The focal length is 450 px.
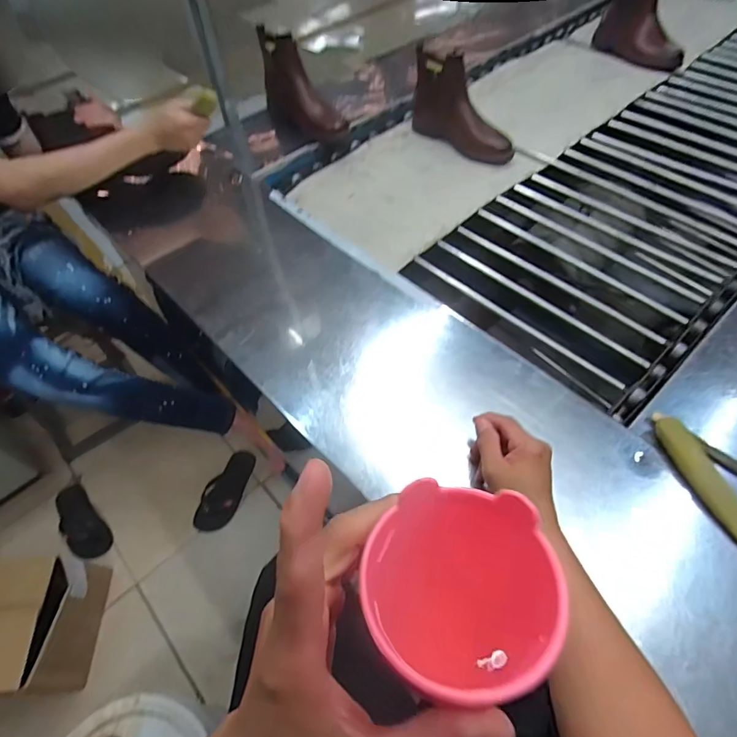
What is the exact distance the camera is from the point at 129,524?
4.136 feet

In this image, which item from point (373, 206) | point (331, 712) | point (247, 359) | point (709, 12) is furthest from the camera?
point (709, 12)

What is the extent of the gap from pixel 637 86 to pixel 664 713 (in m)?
1.340

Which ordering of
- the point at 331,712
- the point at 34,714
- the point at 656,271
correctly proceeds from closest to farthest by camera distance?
the point at 331,712
the point at 656,271
the point at 34,714

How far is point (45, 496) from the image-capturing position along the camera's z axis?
131.0cm

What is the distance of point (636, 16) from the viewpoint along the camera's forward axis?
44.90 inches

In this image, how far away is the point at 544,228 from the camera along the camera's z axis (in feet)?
2.921

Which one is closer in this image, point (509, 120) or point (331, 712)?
point (331, 712)

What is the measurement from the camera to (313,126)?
0.986m

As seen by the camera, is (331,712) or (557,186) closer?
(331,712)

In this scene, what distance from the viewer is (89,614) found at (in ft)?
3.659

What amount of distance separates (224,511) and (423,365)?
0.893m

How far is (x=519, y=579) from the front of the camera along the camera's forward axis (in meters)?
0.189

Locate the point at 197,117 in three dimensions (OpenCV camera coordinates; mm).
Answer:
(-312, -459, 829)

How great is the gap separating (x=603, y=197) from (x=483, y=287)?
36.4 centimetres

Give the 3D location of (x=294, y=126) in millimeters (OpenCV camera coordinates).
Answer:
(-167, -543, 1018)

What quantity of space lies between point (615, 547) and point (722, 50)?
1.448m

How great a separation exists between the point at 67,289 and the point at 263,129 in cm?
62.5

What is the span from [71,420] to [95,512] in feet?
1.030

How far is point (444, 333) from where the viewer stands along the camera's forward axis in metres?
0.684

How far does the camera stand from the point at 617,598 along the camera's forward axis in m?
0.476

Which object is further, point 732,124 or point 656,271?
point 732,124

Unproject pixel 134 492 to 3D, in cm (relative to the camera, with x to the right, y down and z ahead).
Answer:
(-66.9, 35.5, 129.7)
